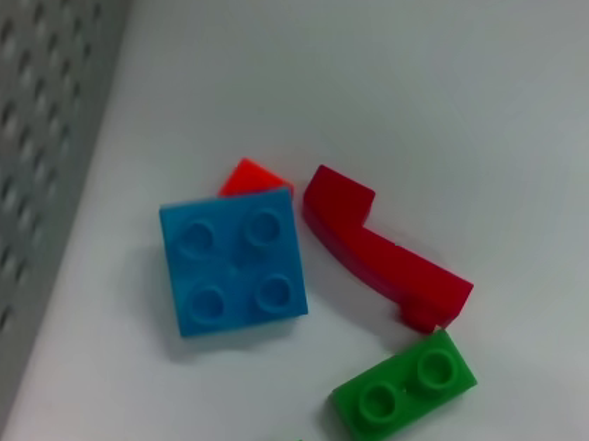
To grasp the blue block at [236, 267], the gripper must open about 0.030 metres.
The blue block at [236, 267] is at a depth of 0.198 metres.
